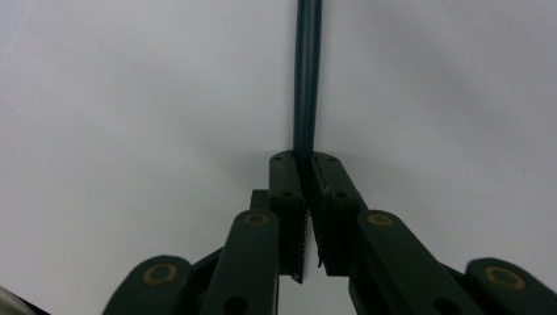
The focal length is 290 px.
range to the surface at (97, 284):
12.0 centimeters.
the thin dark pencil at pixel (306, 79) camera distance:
8.6 centimeters.
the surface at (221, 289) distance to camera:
4.9 centimeters.
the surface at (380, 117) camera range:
9.6 centimeters.
